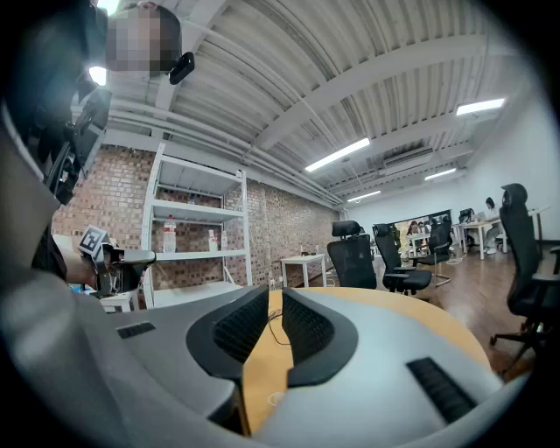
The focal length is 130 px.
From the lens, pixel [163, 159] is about 2.7 feet away.
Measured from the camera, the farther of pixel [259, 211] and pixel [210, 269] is pixel [259, 211].
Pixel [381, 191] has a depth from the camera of 11.3 feet.
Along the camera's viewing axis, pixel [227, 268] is 5.6 feet out.
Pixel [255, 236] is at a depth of 7.0 feet.
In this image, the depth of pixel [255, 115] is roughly 5.2 feet.
